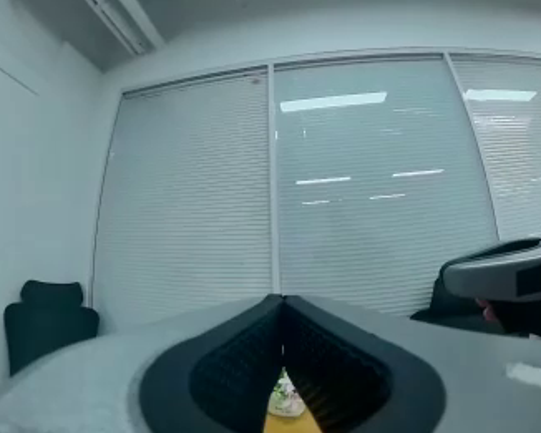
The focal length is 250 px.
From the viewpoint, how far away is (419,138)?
1.139 m

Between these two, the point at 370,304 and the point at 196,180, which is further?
the point at 196,180

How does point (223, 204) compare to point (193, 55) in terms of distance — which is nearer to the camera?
point (223, 204)

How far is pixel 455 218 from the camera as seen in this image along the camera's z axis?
1.057 meters

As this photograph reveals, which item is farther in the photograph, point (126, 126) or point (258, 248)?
point (126, 126)

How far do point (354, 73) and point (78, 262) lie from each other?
6.667 feet

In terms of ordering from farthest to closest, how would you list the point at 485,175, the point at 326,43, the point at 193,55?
the point at 193,55 > the point at 326,43 > the point at 485,175

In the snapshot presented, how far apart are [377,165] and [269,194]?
56.1 centimetres

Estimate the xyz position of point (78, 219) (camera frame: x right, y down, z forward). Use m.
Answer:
(-1.238, 0.058, 1.413)

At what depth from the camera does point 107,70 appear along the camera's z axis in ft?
5.331

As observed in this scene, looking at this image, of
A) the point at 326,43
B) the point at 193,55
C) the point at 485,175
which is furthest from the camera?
the point at 193,55

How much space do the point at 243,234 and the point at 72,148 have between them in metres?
1.336

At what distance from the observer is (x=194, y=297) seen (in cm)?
123.5

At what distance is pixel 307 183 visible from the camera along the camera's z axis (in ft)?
3.985

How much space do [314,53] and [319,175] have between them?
776 millimetres

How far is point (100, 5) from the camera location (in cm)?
106.8

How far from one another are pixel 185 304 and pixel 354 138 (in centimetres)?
121.2

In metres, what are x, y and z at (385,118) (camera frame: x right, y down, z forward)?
(0.617, -0.508, 1.186)

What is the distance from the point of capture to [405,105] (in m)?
1.174

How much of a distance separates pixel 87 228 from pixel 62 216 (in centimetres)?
20.2

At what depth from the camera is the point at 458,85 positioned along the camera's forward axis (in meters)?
1.117

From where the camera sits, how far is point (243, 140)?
1321 mm

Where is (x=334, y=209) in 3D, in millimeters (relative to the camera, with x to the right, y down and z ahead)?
(304, -28, 1174)
